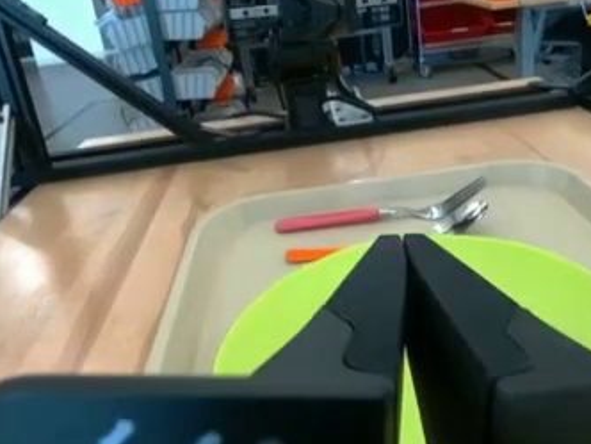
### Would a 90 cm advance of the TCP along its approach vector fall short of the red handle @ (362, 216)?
No

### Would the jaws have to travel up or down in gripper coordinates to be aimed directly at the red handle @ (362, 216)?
Down

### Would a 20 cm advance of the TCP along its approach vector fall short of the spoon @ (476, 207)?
Yes

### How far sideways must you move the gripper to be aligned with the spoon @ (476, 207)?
Right 0.106 m

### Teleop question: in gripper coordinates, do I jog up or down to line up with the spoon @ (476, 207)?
Down

